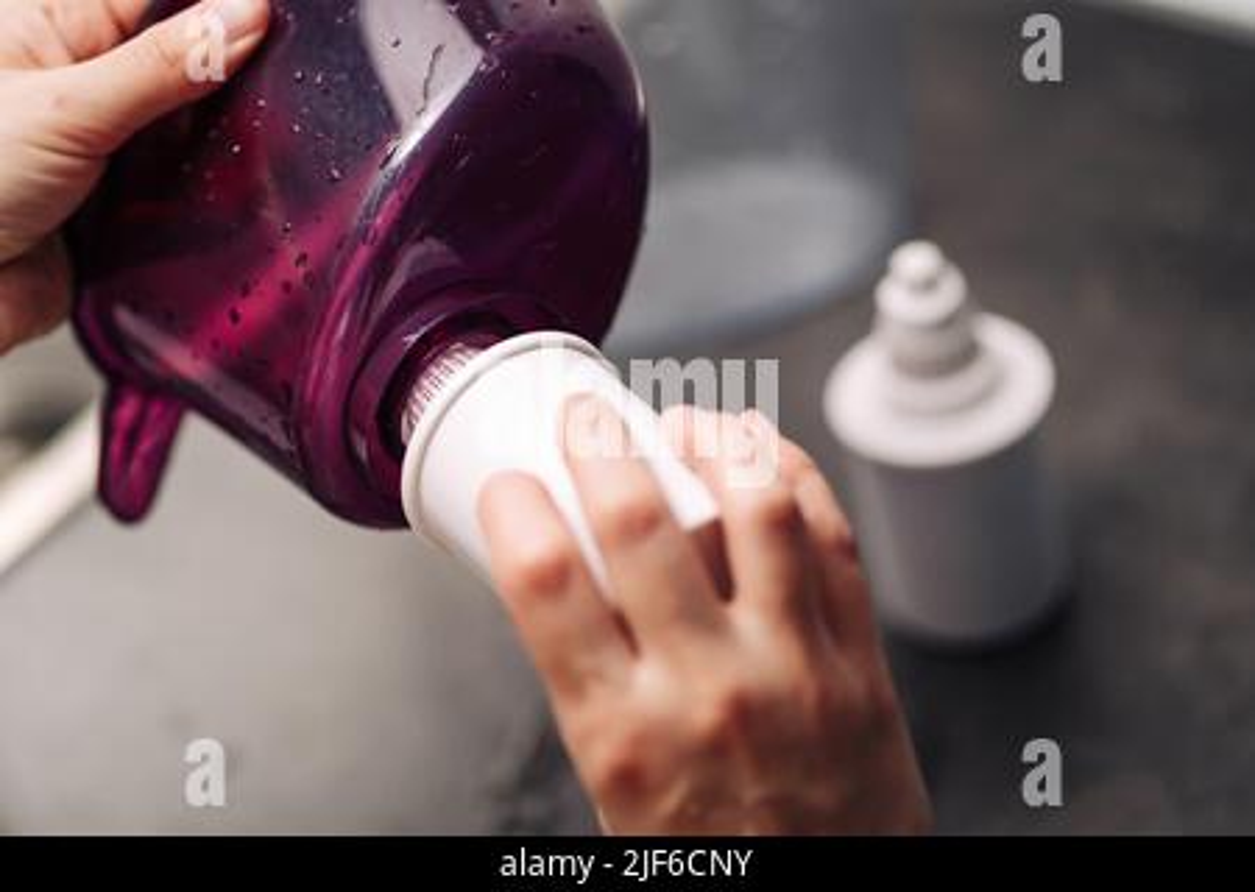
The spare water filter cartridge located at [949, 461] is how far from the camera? around 73.6 cm
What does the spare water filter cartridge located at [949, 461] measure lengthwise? around 10.5 cm
